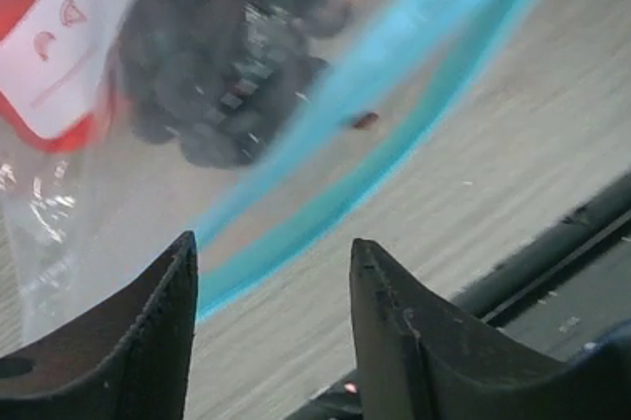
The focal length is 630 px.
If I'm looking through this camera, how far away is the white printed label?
About 19.7 centimeters.
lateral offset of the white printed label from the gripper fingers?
Best guess: 7.5 centimeters left.
